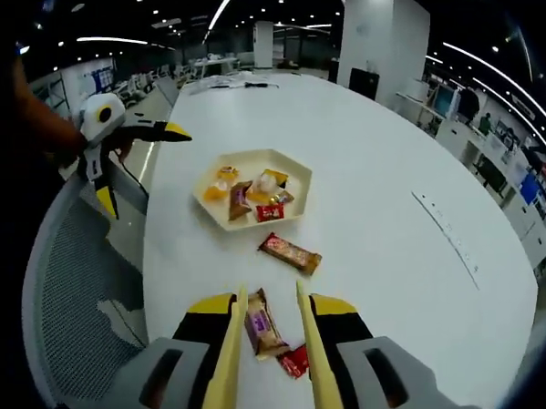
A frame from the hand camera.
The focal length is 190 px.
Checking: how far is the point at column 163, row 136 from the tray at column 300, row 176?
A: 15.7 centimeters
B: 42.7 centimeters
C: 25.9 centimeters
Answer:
C
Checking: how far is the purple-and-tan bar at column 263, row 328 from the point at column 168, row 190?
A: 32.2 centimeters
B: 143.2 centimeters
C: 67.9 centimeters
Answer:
A
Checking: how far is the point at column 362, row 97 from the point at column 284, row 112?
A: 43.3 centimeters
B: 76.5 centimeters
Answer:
B
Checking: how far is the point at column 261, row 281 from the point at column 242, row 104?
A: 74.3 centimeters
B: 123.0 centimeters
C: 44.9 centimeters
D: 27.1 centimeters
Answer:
A
